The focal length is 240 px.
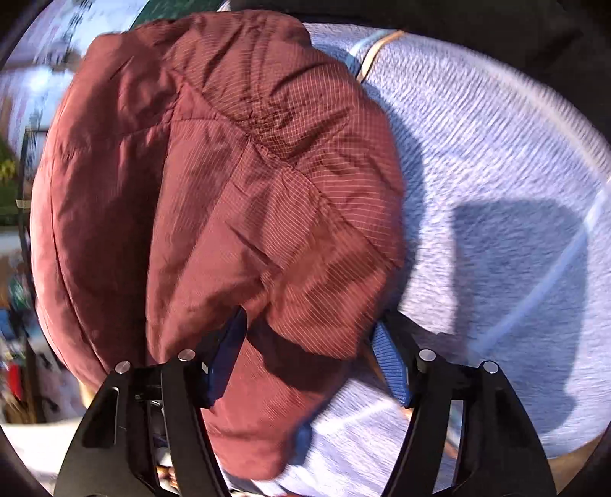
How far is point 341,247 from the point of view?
0.101m

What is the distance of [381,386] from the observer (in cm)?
12.7

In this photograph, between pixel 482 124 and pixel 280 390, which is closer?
pixel 482 124

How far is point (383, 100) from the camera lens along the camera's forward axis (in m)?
0.113

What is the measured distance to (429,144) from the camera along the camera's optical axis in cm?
10.1

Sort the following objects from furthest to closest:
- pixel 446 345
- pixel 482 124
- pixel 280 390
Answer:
pixel 280 390, pixel 446 345, pixel 482 124

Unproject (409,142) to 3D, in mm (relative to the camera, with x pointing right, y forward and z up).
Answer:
(55, 108, 57)

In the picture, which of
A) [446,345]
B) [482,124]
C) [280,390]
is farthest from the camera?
[280,390]

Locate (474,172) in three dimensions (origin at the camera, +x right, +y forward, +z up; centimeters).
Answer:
(8.1, 8.8, 3.7)

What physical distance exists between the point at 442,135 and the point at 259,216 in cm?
10.9

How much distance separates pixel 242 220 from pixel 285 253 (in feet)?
0.107

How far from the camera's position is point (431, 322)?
4.27 inches

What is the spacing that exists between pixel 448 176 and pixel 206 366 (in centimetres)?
13.5

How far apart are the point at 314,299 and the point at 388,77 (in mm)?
133

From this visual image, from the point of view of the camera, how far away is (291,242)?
0.121 m

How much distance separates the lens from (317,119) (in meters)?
0.099

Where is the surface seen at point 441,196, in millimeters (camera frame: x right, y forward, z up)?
(68, 101, 26)

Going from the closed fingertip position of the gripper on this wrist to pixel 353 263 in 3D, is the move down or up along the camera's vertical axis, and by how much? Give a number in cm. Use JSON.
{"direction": "up", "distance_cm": 3.0}

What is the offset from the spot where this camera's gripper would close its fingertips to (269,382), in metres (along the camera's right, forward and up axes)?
(-0.024, 0.001, -0.048)

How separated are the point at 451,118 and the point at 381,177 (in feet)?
0.181

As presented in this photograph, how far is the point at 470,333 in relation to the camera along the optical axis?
0.093m

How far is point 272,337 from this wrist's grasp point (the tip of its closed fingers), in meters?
0.024

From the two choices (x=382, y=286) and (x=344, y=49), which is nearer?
(x=382, y=286)

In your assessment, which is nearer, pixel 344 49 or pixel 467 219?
pixel 467 219

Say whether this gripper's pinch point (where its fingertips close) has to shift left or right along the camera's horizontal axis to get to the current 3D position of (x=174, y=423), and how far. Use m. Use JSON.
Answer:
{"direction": "left", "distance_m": 0.036}

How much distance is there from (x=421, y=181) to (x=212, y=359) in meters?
0.124

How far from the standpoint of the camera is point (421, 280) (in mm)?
112
